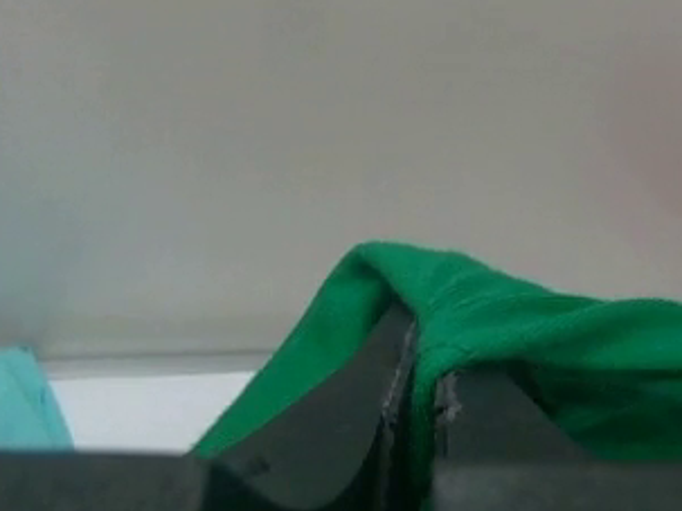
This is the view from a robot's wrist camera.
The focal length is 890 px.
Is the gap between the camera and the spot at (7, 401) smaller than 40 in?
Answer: yes
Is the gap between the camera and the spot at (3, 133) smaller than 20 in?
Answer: no
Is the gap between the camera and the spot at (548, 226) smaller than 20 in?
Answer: no
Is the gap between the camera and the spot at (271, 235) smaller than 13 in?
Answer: no
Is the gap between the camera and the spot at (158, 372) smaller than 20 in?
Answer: no
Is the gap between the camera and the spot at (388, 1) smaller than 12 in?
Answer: no
